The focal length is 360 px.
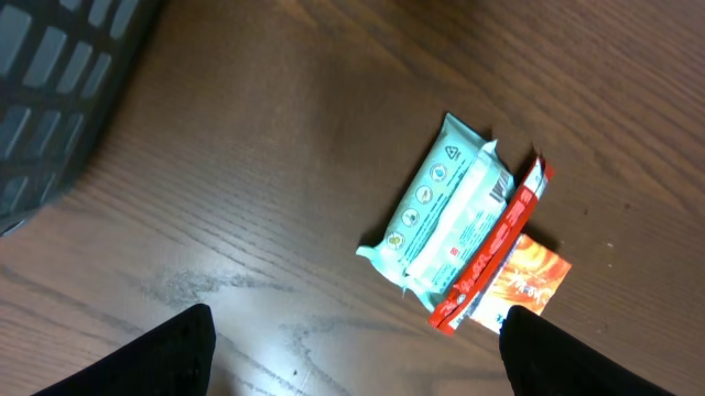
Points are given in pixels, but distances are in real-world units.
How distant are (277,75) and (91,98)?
11.2 centimetres

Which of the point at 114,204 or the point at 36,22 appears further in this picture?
the point at 114,204

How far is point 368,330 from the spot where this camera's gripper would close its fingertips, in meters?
0.199

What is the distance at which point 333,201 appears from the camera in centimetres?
26.7

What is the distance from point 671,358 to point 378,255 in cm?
29.4

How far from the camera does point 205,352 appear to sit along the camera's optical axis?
0.310 ft

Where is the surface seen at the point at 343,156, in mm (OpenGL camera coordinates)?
(-9, 31, -265)

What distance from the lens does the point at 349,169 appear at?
26.6cm

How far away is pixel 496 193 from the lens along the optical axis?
0.257 metres

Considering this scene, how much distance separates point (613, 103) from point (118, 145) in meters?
0.377

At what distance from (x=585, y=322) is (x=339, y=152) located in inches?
10.05

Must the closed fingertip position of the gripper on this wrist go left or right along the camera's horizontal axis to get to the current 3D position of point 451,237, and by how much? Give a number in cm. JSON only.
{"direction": "right", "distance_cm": 6.9}

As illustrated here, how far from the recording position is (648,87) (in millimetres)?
289

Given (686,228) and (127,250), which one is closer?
(127,250)

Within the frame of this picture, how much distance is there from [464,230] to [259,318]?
165 mm

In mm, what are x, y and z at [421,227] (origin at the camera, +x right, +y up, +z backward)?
(47, -20, -251)

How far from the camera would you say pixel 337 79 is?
0.258 m

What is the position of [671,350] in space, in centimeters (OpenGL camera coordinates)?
(28.4, -13.6, -31.8)

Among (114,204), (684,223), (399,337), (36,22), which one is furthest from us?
(684,223)

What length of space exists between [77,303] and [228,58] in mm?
204

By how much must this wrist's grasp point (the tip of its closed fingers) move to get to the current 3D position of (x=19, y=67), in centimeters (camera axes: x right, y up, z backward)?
(-12.9, 8.4, -4.2)

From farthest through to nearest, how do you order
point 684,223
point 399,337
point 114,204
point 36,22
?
point 684,223, point 399,337, point 114,204, point 36,22

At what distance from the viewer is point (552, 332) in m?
0.076

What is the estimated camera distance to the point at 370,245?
27.4cm

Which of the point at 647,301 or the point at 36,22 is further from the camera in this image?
the point at 647,301

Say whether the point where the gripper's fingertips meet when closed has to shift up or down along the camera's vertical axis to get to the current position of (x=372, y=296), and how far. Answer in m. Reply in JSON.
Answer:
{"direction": "down", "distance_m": 0.042}

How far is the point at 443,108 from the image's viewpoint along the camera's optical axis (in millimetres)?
270
